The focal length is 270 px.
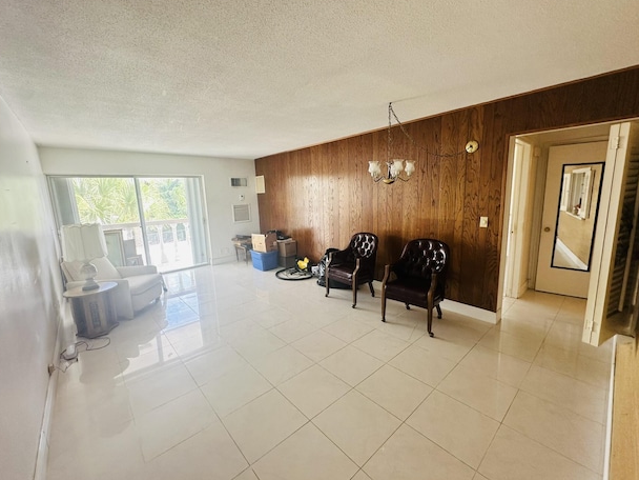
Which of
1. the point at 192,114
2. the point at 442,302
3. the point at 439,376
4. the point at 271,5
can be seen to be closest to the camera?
the point at 271,5

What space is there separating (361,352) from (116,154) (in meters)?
5.30

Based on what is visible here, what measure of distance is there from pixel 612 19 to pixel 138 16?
2.46 metres

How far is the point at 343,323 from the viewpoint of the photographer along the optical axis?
322 cm

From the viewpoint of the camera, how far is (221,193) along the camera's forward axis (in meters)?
6.15

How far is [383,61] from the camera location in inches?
72.8

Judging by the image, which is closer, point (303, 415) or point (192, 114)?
point (303, 415)

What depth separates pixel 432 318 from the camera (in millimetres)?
3113

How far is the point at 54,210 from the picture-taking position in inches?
179

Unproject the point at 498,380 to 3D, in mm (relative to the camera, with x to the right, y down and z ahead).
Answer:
(1444, 1129, 2194)

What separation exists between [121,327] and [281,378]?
2.31 m

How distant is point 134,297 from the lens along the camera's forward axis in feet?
11.8

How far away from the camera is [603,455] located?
5.10ft

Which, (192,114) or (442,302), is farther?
(442,302)

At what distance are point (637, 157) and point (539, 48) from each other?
0.92 meters

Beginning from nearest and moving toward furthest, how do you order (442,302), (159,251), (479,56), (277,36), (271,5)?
(271,5)
(277,36)
(479,56)
(442,302)
(159,251)

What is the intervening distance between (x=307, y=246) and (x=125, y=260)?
3.46 m

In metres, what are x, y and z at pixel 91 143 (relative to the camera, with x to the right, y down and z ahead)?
(-3.51, -1.49, 4.18)

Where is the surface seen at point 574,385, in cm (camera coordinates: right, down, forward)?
(197, 112, 210)

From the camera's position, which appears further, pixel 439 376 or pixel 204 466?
pixel 439 376

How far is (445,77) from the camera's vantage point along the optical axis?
2.14 m

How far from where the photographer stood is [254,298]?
4.12 metres

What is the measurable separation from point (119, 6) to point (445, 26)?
5.38 feet
